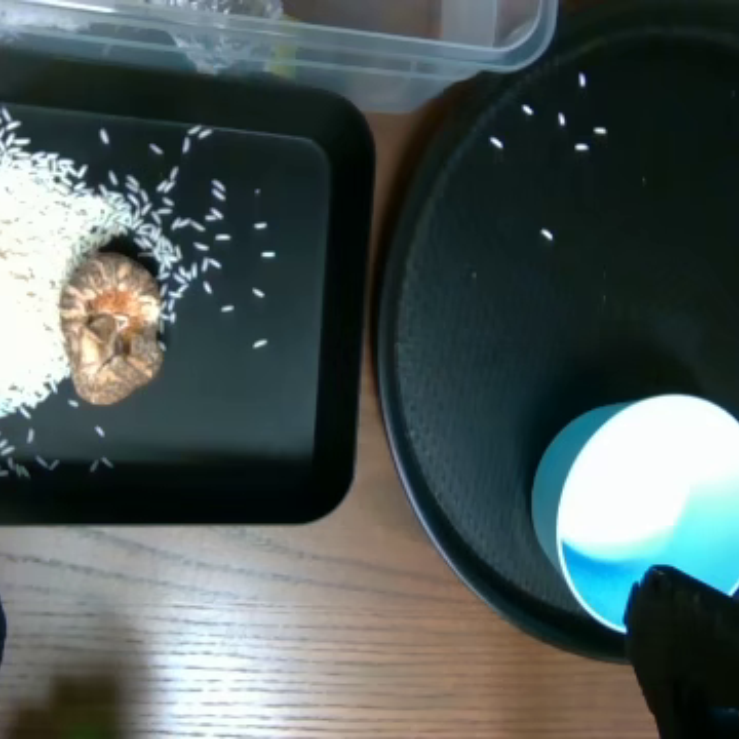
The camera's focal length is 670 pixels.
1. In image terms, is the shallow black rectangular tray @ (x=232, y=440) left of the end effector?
yes
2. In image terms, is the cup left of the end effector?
no
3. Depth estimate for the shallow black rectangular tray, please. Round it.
32 centimeters
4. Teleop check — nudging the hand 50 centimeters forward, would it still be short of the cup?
no
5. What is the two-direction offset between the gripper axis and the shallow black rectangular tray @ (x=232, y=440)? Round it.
left 4 centimeters; down 10 centimeters
